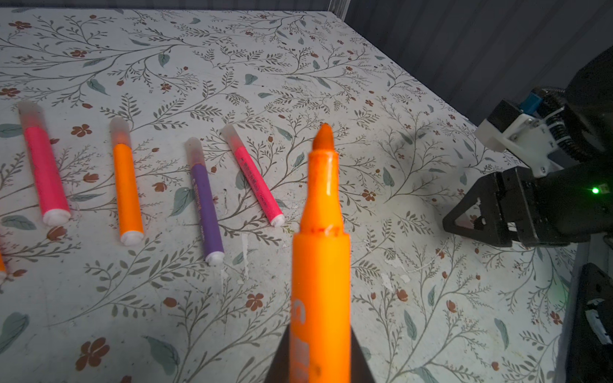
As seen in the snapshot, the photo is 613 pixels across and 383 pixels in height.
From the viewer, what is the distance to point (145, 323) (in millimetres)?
180

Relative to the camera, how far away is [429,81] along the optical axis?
24.11 inches

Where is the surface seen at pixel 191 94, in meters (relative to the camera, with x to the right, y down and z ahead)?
(-0.150, -0.118, 0.333)

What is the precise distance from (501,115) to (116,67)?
1.513ft

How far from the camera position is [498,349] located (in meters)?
0.23

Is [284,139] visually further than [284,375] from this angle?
Yes

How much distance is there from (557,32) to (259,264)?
616mm

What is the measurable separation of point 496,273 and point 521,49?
1.417 feet

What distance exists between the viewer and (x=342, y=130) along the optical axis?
0.38 metres

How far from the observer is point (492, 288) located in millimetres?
277

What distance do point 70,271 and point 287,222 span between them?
0.555 feet

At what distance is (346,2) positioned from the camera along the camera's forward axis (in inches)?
27.52

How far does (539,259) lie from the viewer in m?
0.32

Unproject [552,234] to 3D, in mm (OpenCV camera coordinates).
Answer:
(219, 36, 210)

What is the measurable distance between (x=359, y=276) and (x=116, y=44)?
0.42m

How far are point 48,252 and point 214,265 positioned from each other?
0.377 ft

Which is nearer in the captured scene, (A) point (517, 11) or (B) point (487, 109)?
(A) point (517, 11)

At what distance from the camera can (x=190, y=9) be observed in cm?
50.8

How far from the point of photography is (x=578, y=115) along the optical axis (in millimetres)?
158

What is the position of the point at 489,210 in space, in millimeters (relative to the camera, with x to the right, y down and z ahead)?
(181, 18, 237)

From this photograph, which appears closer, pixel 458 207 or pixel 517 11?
pixel 458 207

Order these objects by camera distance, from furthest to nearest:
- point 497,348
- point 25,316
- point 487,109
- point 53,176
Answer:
point 487,109 → point 497,348 → point 53,176 → point 25,316

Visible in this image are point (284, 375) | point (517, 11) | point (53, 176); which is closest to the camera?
point (284, 375)
